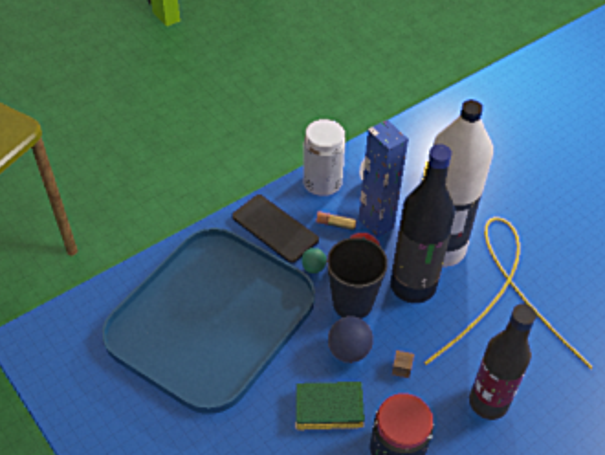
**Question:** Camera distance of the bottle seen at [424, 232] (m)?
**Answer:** 1.15

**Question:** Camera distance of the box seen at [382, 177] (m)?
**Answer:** 1.26

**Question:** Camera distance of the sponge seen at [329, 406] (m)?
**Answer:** 1.15

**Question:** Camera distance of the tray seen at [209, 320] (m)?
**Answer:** 1.26

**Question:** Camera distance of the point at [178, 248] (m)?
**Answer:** 1.33

